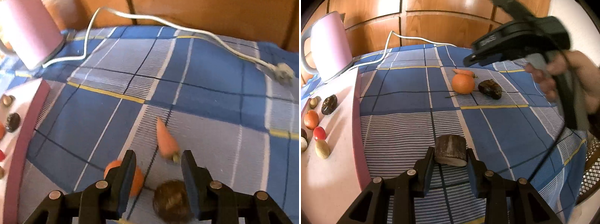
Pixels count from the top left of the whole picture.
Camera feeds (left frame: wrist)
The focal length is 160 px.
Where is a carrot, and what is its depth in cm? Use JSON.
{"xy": [166, 139], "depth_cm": 17.4}
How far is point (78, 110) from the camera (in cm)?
22.8
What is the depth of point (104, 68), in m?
0.276
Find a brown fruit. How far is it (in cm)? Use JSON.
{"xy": [173, 205], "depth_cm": 12.3}
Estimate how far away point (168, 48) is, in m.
0.281
